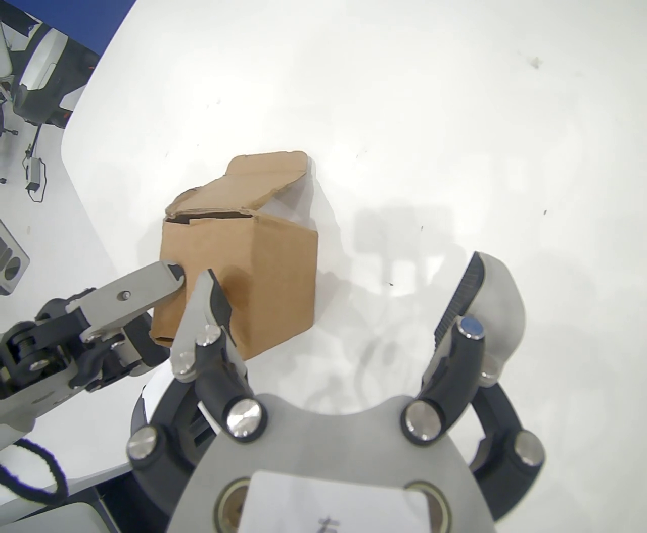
| the point at (598, 385) z-depth | 5.7 in |
| the point at (296, 143) observed depth | 8.5 in |
| depth of the point at (85, 327) | 4.4 in |
